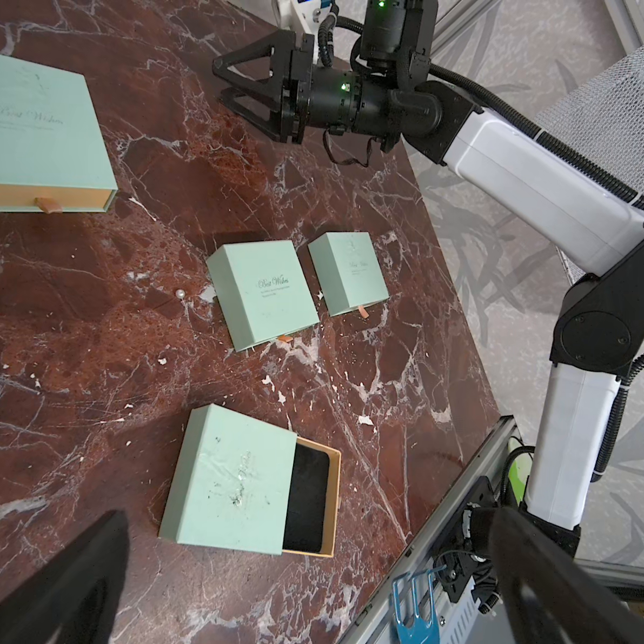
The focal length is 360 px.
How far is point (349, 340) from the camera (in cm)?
47.8
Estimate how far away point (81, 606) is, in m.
0.078
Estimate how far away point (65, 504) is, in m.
0.238
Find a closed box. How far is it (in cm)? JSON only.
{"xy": [263, 296], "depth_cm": 35.1}
